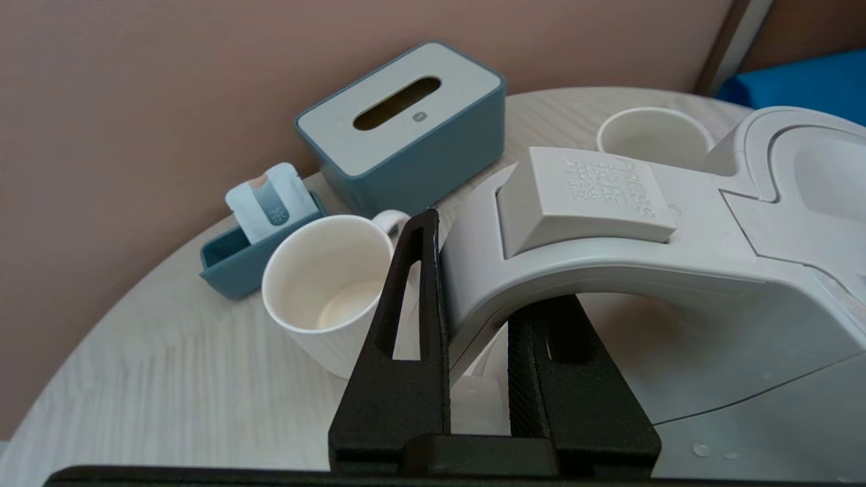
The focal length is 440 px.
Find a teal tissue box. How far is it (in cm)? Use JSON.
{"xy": [406, 128], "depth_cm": 38.3}
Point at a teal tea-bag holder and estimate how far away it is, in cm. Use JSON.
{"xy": [237, 260], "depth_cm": 38.2}
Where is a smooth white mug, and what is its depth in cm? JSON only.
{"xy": [325, 291], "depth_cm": 35.4}
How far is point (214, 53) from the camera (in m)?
0.370
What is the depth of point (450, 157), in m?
0.416
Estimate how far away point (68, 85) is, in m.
0.340
